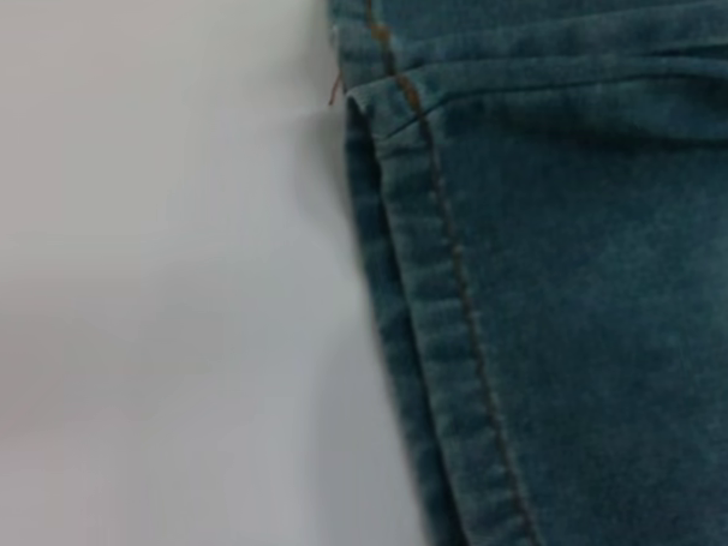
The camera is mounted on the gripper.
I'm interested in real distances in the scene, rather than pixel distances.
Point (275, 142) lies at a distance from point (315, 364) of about fifty-three millimetres.
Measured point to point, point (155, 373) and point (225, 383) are fifteen millimetres apart.
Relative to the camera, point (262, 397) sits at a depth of one hundred fifty-six millimetres.
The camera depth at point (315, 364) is one hundred fifty-eight millimetres.
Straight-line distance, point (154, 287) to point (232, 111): forty-six millimetres.
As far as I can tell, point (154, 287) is one hundred sixty-three millimetres from the camera.
